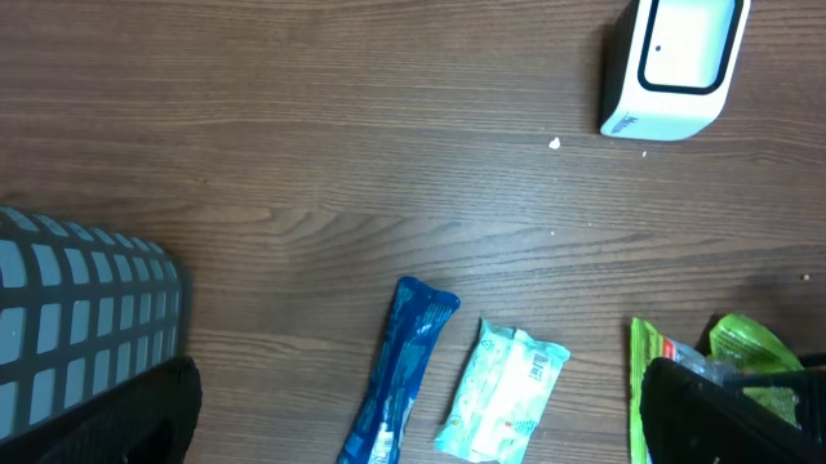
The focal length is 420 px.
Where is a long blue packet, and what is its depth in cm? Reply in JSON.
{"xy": [426, 307], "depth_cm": 37.7}
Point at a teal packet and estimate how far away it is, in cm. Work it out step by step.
Position in the image: (514, 366)
Endpoints: (461, 382), (541, 414)
Size in pixels = √((541 − 461)² + (414 − 382)²) = 86 px
True size ≈ 7.5 cm
Distance = focal length × true size / size in pixels = 420 × 7.5 / 86 = 36.6 cm
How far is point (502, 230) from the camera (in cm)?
41.2
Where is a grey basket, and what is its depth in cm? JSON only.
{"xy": [93, 284], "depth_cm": 25.3}
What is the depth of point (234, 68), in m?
0.43
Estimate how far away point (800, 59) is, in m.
0.42
